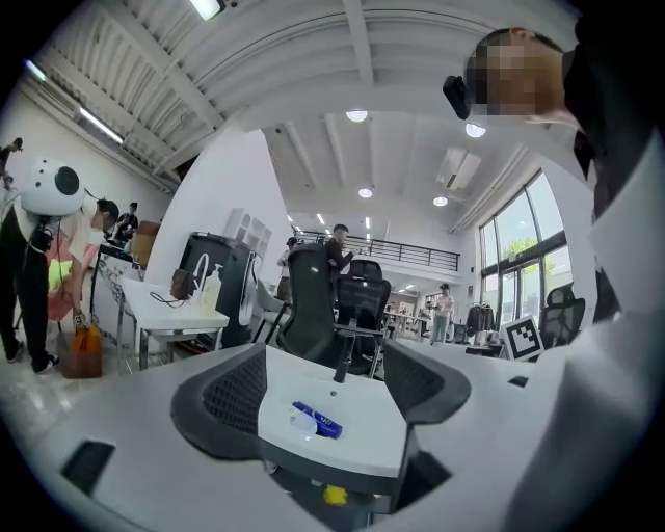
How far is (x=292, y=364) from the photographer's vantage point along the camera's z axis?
21.59 inches

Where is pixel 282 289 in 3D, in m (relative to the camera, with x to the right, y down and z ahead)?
(-0.860, 0.412, 2.784)

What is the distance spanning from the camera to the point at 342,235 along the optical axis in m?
2.081

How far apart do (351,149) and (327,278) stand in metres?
6.508

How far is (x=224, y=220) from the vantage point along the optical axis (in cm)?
236.0

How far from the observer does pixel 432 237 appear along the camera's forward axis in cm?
592.8

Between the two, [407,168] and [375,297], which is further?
[407,168]

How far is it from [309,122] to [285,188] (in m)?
3.363

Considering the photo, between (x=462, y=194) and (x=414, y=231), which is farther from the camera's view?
(x=414, y=231)

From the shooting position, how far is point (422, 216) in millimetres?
6079

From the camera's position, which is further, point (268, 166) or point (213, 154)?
point (268, 166)

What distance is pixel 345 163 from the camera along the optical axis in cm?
596.5

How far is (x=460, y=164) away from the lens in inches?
128.51

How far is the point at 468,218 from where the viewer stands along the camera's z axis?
463.8 cm

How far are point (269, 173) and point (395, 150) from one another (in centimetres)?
424.9

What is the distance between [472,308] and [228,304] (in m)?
5.997

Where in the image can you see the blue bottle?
(320,419)

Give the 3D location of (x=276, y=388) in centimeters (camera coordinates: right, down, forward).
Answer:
(-15.6, 36.1, 38.8)
